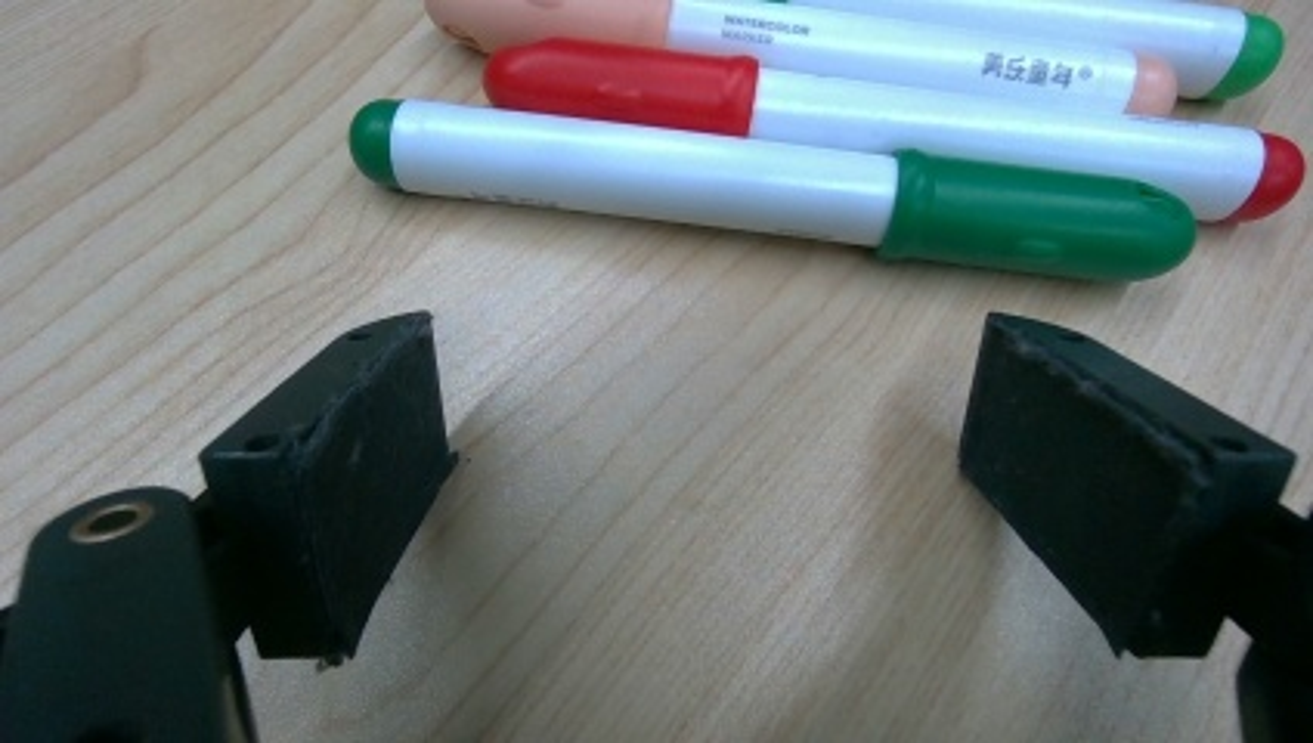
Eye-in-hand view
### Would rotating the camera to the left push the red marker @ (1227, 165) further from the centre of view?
yes

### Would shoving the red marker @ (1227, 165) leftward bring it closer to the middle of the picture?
yes

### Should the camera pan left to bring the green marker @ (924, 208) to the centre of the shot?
no

